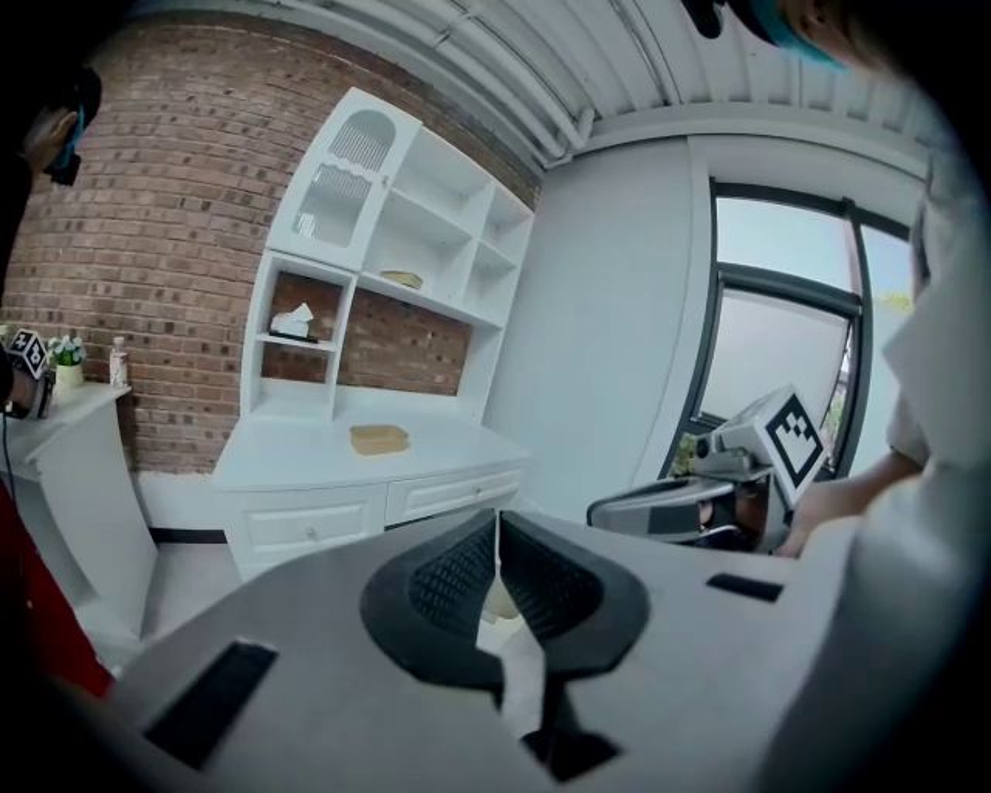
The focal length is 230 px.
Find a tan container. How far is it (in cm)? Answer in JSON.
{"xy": [380, 442], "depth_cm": 61.5}
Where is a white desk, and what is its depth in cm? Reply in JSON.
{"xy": [296, 460], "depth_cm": 45.1}
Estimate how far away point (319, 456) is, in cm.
50.9
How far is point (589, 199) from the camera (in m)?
1.22
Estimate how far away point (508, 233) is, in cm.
116.2
